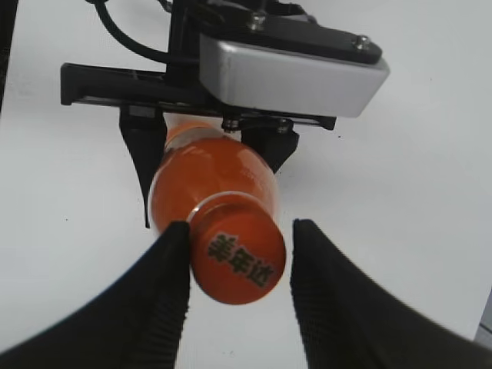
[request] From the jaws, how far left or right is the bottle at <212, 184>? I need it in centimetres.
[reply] left by 1.1 cm
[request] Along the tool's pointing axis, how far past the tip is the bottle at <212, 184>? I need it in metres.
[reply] 0.027 m
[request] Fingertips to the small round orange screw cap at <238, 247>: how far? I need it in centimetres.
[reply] 1.4 cm
